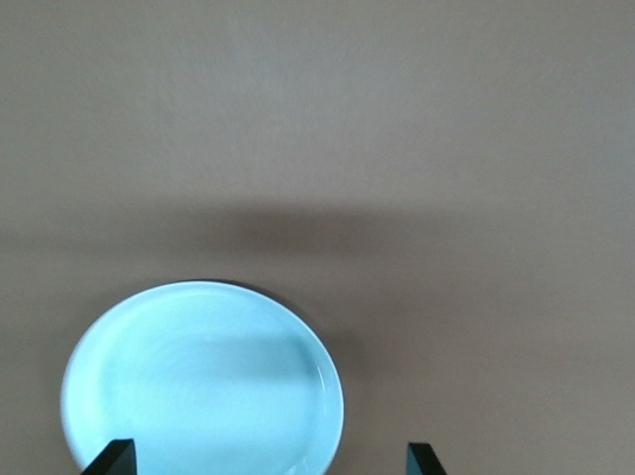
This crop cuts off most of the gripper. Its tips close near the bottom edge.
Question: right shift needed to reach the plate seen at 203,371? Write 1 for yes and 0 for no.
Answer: 0

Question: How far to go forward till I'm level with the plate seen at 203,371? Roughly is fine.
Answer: 0.15 m

